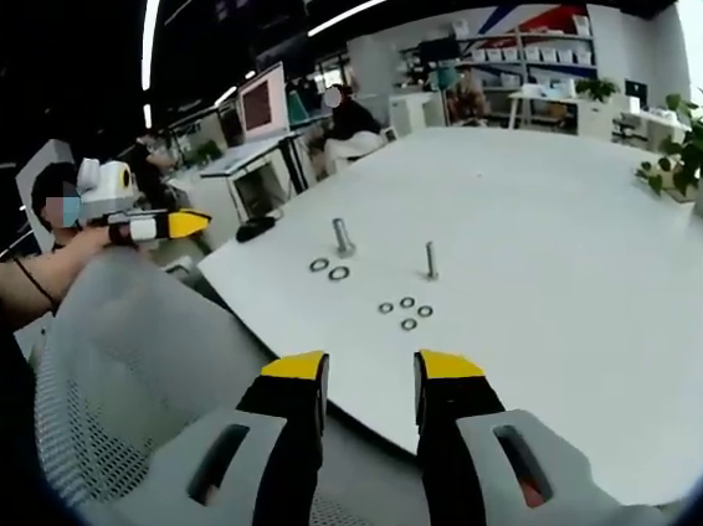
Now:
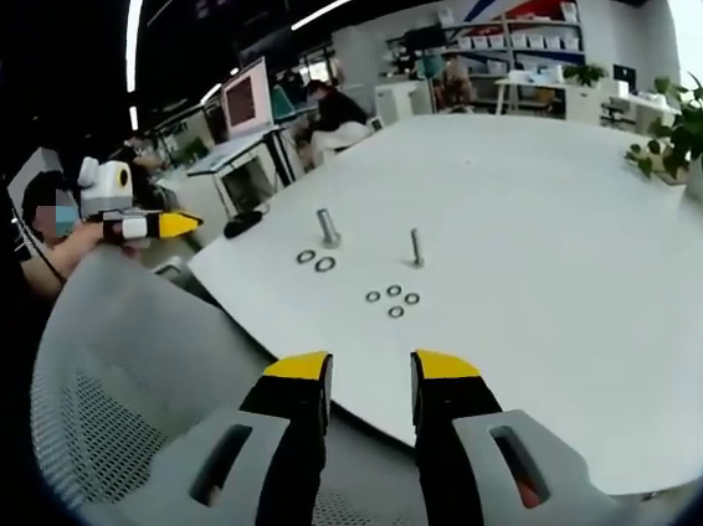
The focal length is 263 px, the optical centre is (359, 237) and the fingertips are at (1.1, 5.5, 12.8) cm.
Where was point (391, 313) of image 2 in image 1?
[403, 325]
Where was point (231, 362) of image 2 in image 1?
[238, 365]
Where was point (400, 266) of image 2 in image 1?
[414, 278]
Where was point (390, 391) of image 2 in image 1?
[395, 401]
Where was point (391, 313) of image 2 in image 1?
[404, 325]
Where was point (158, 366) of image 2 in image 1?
[165, 366]
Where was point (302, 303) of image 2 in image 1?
[314, 311]
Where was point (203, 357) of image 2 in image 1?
[210, 359]
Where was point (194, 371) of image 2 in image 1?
[201, 372]
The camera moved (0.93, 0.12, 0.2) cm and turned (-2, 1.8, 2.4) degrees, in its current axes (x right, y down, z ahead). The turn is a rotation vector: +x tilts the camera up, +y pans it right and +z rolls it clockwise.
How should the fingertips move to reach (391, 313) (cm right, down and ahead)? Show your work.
Match in image 1: (403, 325)
Lens distortion: small
With the camera's turn undone = (403, 325) rotated by (2, -1.8, -2.4) degrees = (398, 313)
Shift in x = 398 - 391 = 7 px, too small to triangulate
Estimated depth ≈ 31.0 cm
Right of the camera ≈ 3.9 cm
Down from the camera ≈ 9.4 cm
From the fingertips = (right, down, depth) - fingertips = (3.9, 9.4, 31.0) - (1.1, 5.5, 12.8) = (2.8, 3.9, 18.2) cm
Would closing now pinch that exact spot? no
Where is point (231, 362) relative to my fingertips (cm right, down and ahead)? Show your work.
Match in image 1: (238, 365)
Lens distortion: too large to triangulate
Estimated depth ≈ 28.6 cm
Right of the camera ≈ -16.7 cm
Down from the camera ≈ 16.5 cm
From the fingertips = (right, down, depth) - fingertips = (-16.7, 16.5, 28.6) - (1.1, 5.5, 12.8) = (-17.8, 11.0, 15.8) cm
Would closing now pinch that exact spot? no
